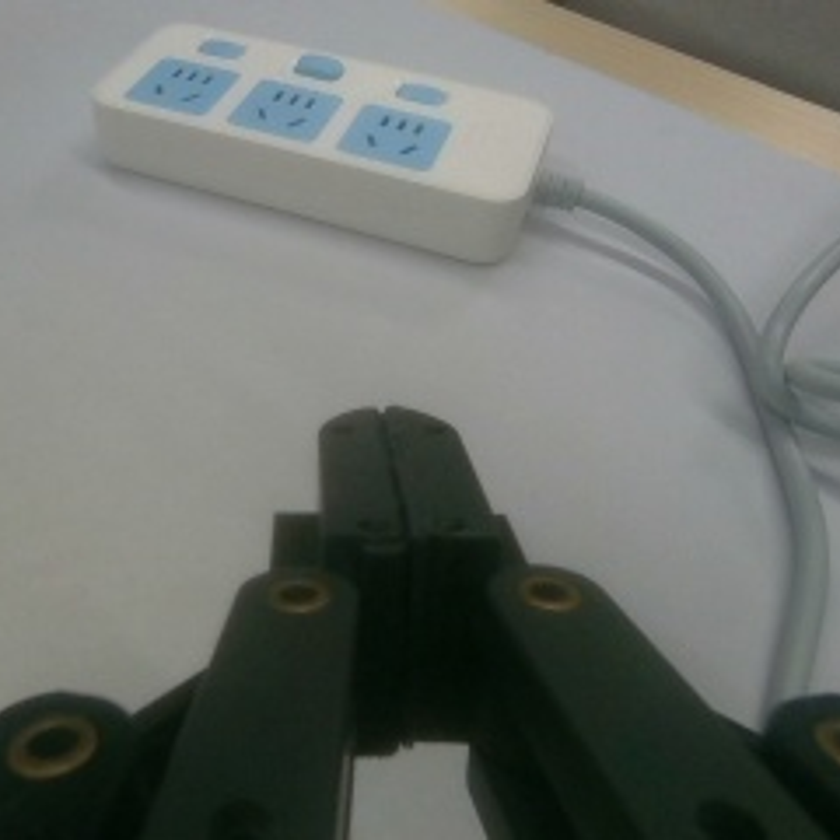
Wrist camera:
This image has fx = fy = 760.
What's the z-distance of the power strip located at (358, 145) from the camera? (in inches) ~10.5 in
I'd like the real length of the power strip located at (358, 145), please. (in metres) ~0.165 m
